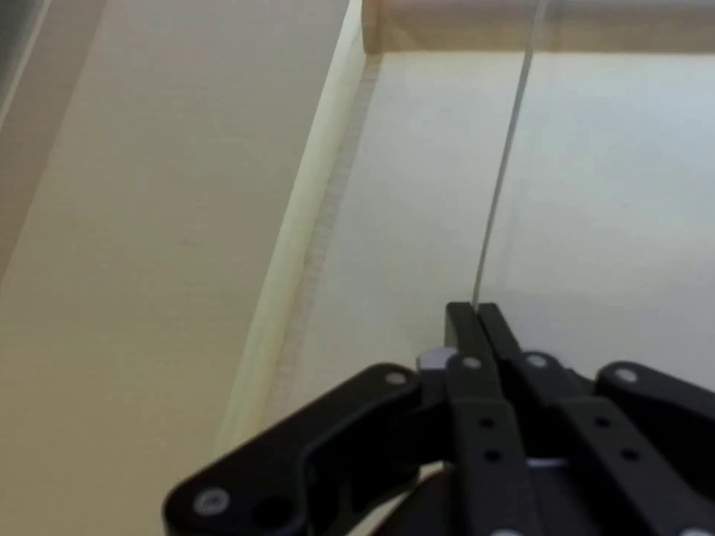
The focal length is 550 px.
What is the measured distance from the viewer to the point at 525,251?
0.611 feet

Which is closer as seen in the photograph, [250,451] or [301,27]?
[250,451]

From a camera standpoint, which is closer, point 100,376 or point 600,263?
point 600,263

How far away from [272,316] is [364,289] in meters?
0.037

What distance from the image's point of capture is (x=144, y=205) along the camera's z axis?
248 millimetres

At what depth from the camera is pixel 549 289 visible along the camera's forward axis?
0.589ft

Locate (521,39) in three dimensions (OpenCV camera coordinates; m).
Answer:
(0.062, -0.086, 0.203)

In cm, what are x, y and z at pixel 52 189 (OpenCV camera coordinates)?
(-15.0, -3.9, 27.5)

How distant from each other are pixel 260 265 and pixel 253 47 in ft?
0.350

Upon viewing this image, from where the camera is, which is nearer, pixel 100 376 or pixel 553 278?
pixel 553 278

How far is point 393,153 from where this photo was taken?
0.215m

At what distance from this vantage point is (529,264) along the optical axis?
185 millimetres

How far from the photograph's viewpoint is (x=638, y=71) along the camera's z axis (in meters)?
0.187

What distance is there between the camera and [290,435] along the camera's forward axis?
101mm

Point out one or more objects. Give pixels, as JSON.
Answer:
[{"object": "cord", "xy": [509, 141]}]

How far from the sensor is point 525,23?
0.660 ft

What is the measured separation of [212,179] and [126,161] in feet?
0.173

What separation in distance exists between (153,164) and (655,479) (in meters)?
0.235
